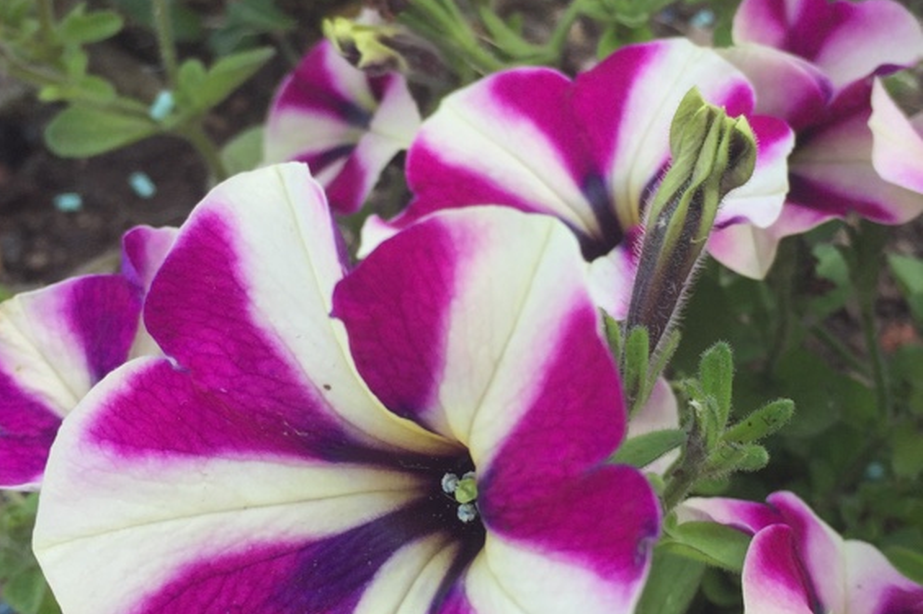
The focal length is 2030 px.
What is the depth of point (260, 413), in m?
0.264
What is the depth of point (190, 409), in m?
0.264
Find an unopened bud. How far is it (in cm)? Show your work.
Pixel: (686, 208)
Endpoints: (651, 355), (722, 110)
Size in pixels = sqrt((722 - 651)**2 + (355 - 110)**2) = 255 px
Physical size ~ 3.2 cm
Depth = focal length * physical size / size in pixels = 2030 * 3.2 / 255 = 25.5 cm
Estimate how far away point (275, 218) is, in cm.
26.2
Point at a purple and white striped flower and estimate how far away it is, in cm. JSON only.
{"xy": [361, 536], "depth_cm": 26.7}
